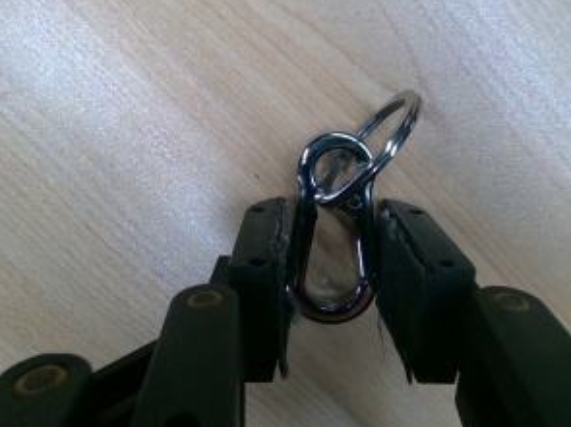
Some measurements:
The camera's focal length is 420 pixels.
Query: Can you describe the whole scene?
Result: Two black gripper jaws reach in from the bottom of the view, on either side of a shiny metal clip with a ring attached. Below them is a pale surface with a wood-grain pattern.
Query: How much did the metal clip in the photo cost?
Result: Can't tell from the photo.
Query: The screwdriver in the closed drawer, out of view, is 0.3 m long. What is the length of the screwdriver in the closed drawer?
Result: The screwdriver in the closed drawer is 0.3 m long.
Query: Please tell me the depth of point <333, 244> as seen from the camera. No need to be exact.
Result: 92mm
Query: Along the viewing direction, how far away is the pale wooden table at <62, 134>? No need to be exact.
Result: 105mm
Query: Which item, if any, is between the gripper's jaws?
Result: A shiny metal clip.
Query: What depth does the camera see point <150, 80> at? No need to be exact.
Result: 102mm
